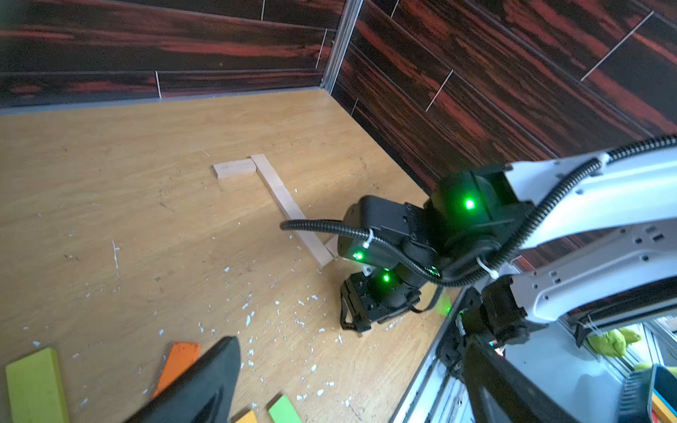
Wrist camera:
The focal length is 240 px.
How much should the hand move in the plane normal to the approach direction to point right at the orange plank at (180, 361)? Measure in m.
left by 0.195, down by 0.181
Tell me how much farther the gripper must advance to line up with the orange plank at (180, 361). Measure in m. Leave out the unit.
0.112
